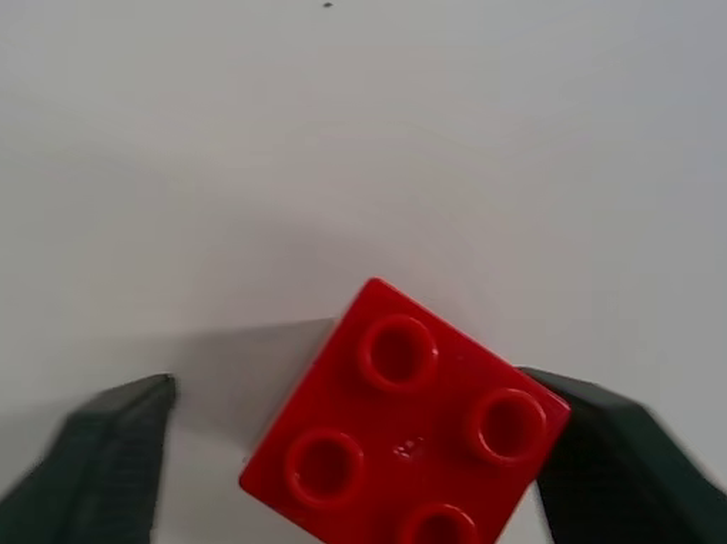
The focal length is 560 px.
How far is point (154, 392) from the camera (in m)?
0.10
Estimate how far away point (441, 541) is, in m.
0.09
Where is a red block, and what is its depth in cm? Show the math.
Location: (408, 443)
Edge pixels: (302, 378), (511, 514)
Size in the image = sqrt((511 - 302)^2 + (514 - 378)^2) = 249 px
Real size: about 3.8 cm
Depth = focal length * real size / size in the image = 560 * 3.8 / 249 = 8.5 cm
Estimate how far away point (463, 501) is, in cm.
8.4
